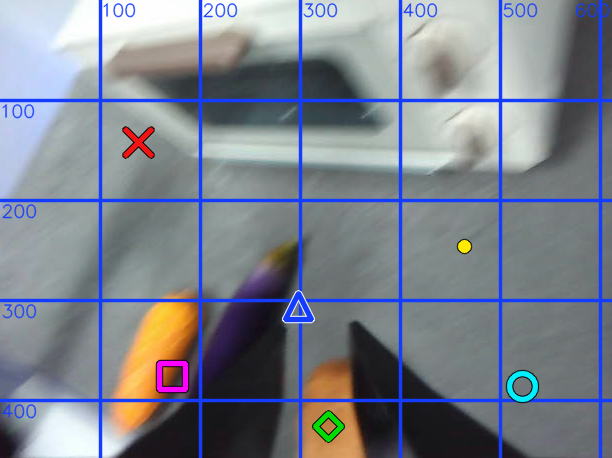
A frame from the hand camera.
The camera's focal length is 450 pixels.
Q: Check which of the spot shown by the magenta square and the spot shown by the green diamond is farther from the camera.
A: the spot shown by the magenta square
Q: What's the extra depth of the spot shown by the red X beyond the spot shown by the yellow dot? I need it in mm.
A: approximately 303 millimetres
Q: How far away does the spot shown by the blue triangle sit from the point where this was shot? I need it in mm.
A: approximately 397 millimetres
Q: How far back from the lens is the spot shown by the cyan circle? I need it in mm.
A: approximately 286 millimetres
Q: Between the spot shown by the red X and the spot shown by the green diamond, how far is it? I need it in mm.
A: approximately 508 millimetres
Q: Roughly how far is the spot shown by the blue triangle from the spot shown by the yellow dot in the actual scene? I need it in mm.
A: approximately 150 millimetres
